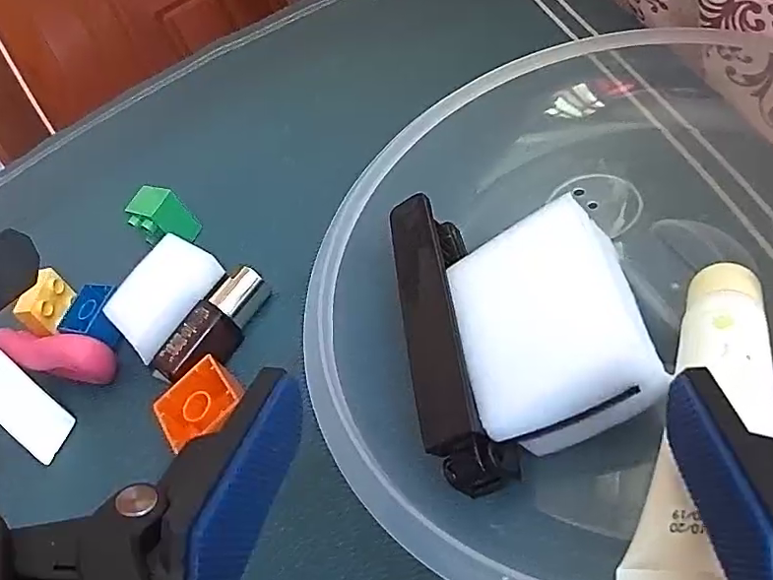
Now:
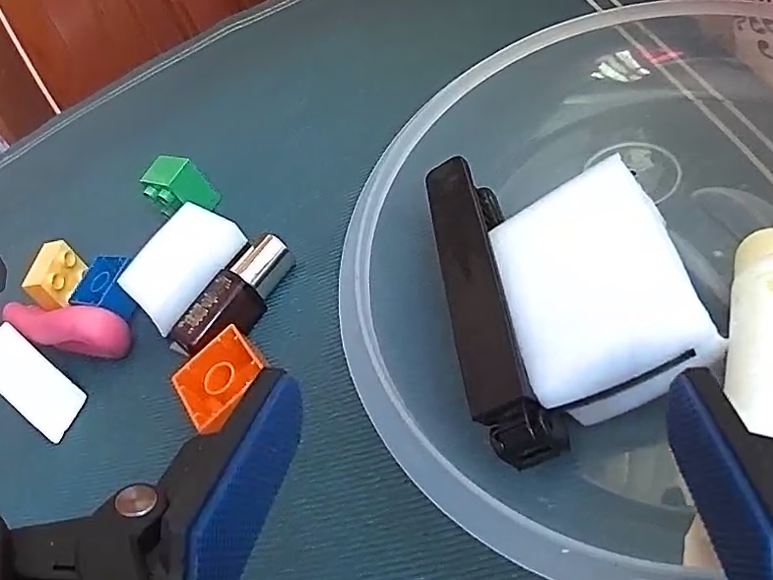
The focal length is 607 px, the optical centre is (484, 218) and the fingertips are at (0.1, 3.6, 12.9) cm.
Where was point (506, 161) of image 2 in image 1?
[472, 193]
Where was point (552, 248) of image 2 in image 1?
[508, 284]
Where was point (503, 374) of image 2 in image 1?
[455, 409]
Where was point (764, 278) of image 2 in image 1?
[710, 315]
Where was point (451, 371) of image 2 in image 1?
[407, 404]
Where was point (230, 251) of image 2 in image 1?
[209, 282]
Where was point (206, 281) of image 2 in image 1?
[186, 311]
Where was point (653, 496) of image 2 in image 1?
[602, 525]
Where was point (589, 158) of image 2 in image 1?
[552, 190]
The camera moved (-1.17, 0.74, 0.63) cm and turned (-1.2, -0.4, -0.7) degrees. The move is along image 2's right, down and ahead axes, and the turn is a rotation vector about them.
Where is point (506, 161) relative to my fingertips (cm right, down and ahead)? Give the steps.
In image 1: (472, 193)
Lens distortion: small
Without the rotation = (472, 193) rotated by (1.2, 0.4, 0.7) degrees = (477, 180)
Disparity in x = 477 - 506 = -29 px
Pixels from centre = 477 - 484 = -7 px
Depth = (focal length × move right - pixels from centre × move ahead) / disparity = (607 × (-1.17) - (-7) × 0.63) / (-29) = (-710.19 - (-4.41)) / (-29) = -705.78 / (-29) = 24.3 cm
Right of the camera = (x - centre x) × depth / focal length = (506 - 484) × 24.3 / 607 = 0.9 cm
Down from the camera = (y - centre y) × depth / focal length = (161 - 218) × 24.3 / 607 = -2.3 cm
From the fingertips = (right, down, depth) - fingertips = (0.9, -2.3, 24.3) - (0.1, 3.6, 12.9) = (0.8, -5.9, 11.4) cm
Between the fingers? no
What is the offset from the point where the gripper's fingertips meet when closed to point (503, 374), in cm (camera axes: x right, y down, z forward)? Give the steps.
In image 1: (455, 409)
Lens distortion: small
Without the rotation = (455, 409) rotated by (1.2, 0.4, 0.7) degrees = (457, 395)
Disparity in x = 457 - 503 = -46 px
Pixels from centre = 457 - 484 = -27 px
Depth = (focal length × move right - pixels from centre × move ahead) / disparity = (607 × (-1.17) - (-27) × 0.63) / (-46) = (-710.19 - (-17.01)) / (-46) = -693.18 / (-46) = 15.1 cm
Right of the camera = (x - centre x) × depth / focal length = (503 - 484) × 15.1 / 607 = 0.5 cm
Down from the camera = (y - centre y) × depth / focal length = (374 - 218) × 15.1 / 607 = 3.9 cm
From the fingertips = (right, down, depth) - fingertips = (0.5, 3.9, 15.1) - (0.1, 3.6, 12.9) = (0.4, 0.3, 2.2) cm
Between the fingers? no
